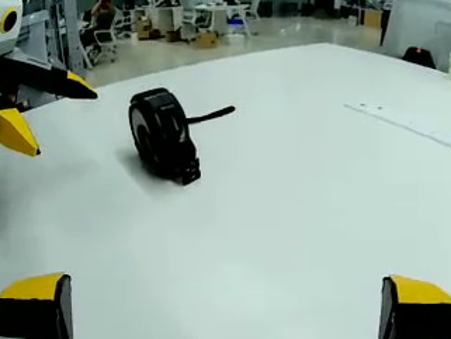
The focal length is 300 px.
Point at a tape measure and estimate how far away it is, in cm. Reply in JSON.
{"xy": [160, 131], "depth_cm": 30.2}
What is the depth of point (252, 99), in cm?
53.7
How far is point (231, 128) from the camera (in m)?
0.43
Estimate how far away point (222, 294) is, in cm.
18.9
